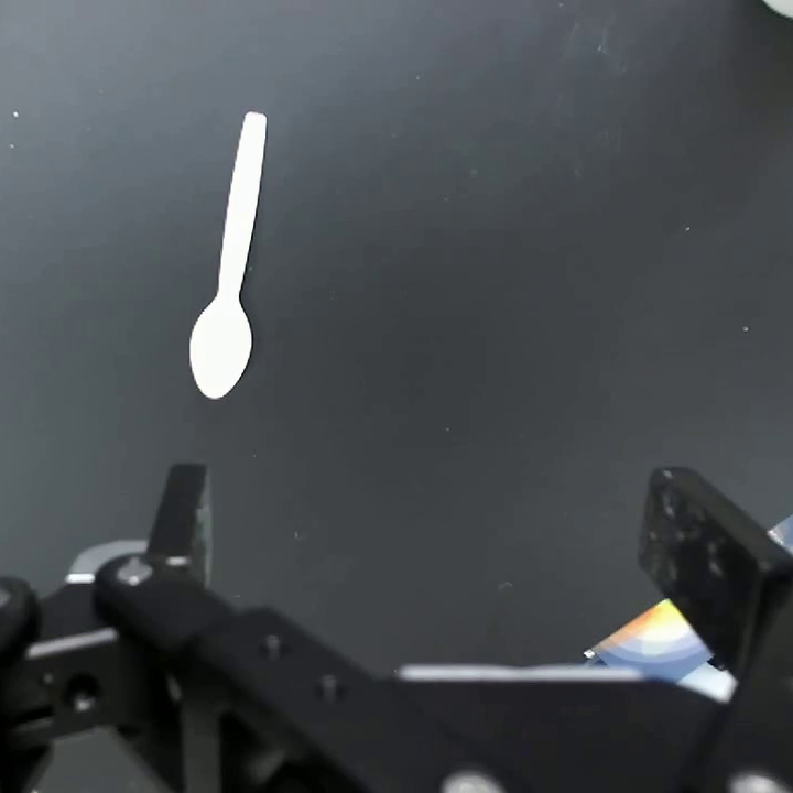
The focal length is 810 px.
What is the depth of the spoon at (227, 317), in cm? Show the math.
Actual span ≈ 12.6 cm
Edges: (208, 397), (263, 170)
Apparent span = √((263 − 208)² + (397 − 170)²) = 234 px
Depth = focal length × actual span / apparent span = 810 × 12.6 / 234 = 43.6 cm
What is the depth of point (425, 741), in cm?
7.4
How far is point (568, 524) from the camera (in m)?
0.492
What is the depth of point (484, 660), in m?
0.535
